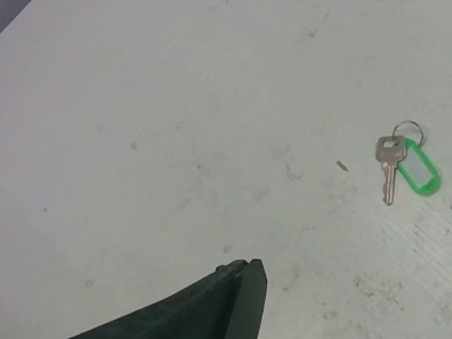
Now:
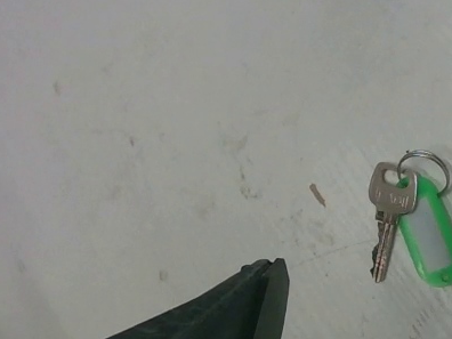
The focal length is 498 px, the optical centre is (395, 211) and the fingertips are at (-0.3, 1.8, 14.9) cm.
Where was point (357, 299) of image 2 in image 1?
[375, 219]
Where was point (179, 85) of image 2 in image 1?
[237, 124]
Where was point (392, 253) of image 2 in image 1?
[395, 185]
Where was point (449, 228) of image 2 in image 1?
[427, 162]
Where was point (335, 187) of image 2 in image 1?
[352, 158]
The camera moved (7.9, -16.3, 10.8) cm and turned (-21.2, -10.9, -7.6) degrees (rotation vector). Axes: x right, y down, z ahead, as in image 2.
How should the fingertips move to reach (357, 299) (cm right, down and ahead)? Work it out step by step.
Match in image 1: (375, 219)
Lens distortion: small
Corrected for the turn = (375, 219) rotated by (21.2, 10.9, 7.6) degrees = (485, 30)
Disparity in y = 30 − 299 = -269 px
Pixels from centre = 30 − 211 = -181 px
Depth = (focal length × move down − pixels from centre × move ahead) ÷ disparity = (498 × (-16.3) − (-181) × 10.8) ÷ (-269) = (-8117.4 − (-1954.8)) ÷ (-269) = -6162.6 ÷ (-269) = 22.9 cm
Right of the camera = (x − centre x) × depth ÷ focal length = (357 − 395) × 22.9 ÷ 498 = -1.7 cm
Down from the camera = (y − centre y) × depth ÷ focal length = (299 − 211) × 22.9 ÷ 498 = 4.0 cm
Offset = (right, down, depth) − fingertips = (-1.7, 4.0, 22.9) − (-0.3, 1.8, 14.9) = (-1.4, 2.2, 8.0) cm
Is that point where the fingertips would close? no
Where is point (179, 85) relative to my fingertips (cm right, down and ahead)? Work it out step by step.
Match in image 1: (237, 124)
Lens distortion: small
Corrected for the turn = (237, 124) rotated by (21.2, 10.9, 7.6) degrees = (349, -98)
Disparity in y = -98 − 85 = -183 px
Pixels from centre = -98 − 211 = -309 px
Depth = (focal length × move down − pixels from centre × move ahead) ÷ disparity = (498 × (-16.3) − (-309) × 10.8) ÷ (-183) = (-8117.4 − (-3337.2)) ÷ (-183) = -4780.2 ÷ (-183) = 26.1 cm
Right of the camera = (x − centre x) × depth ÷ focal length = (179 − 395) × 26.1 ÷ 498 = -11.3 cm
Down from the camera = (y − centre y) × depth ÷ focal length = (85 − 211) × 26.1 ÷ 498 = -6.6 cm
Offset = (right, down, depth) − fingertips = (-11.3, -6.6, 26.1) − (-0.3, 1.8, 14.9) = (-11.0, -8.4, 11.2) cm
Is that point where the fingertips would close? no
